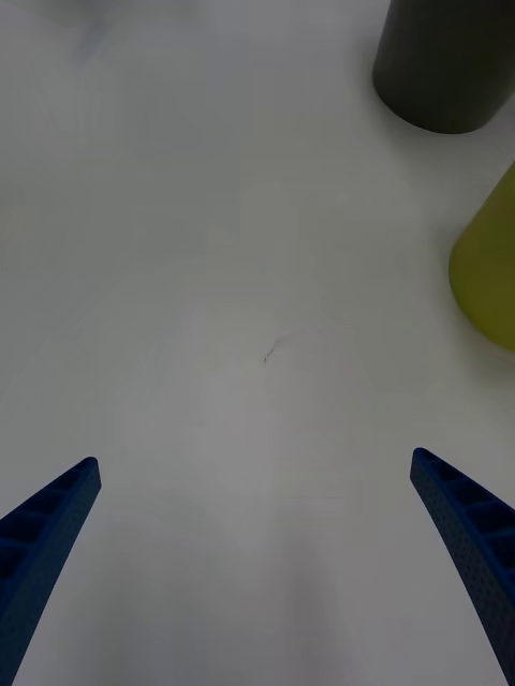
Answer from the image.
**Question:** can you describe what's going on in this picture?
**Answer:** a gripper with two dark blue fingers is open over a plain pale grey or white surface. a dark grey rounded object and a yellow-green one sit along the right side, both partly cut off. the rest of the surface is mostly bare apart from a small mark near the middle.

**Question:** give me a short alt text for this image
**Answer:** open blue gripper fingers above a pale surface with two cup-like objects at the right edge.

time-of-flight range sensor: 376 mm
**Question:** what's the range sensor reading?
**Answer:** the time-of-flight range sensor reads 376 mm.

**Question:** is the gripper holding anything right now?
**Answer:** no, nothing between the fingers

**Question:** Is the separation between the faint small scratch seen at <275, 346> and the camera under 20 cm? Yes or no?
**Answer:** no

